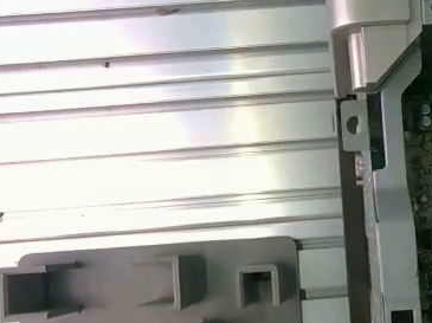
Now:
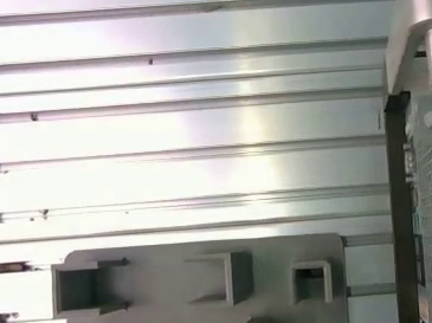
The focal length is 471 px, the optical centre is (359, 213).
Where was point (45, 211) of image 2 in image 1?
[1, 214]
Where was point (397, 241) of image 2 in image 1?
[347, 245]
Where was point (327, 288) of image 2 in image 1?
[274, 291]
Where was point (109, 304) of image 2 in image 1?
[61, 307]
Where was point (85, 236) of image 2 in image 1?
[40, 239]
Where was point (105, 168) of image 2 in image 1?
[60, 171]
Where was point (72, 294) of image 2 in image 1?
[23, 297]
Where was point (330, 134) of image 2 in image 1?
[284, 137]
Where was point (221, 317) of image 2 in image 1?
[171, 320]
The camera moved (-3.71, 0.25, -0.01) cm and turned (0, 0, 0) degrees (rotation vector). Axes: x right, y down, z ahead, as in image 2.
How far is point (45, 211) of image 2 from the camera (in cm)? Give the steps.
Same point in image 1: (1, 214)
Lens distortion: too large to triangulate
Depth by eye ≈ 37.2 cm
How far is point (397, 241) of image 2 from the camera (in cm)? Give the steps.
Same point in image 1: (347, 245)
Lens distortion: small
Corrected for the turn = (347, 245) rotated by (0, 0, 0) degrees = (347, 245)
Parallax in x = 347 - 397 = -50 px
Pixels from centre = 347 - 359 = -12 px
Depth = (focal length * move right - pixels from centre * move ahead) / parallax = (471 * (-3.71) - (-12) * (-0.01)) / (-50) = (-1747.41 - 0.12) / (-50) = -1747.53 / (-50) = 35.0 cm
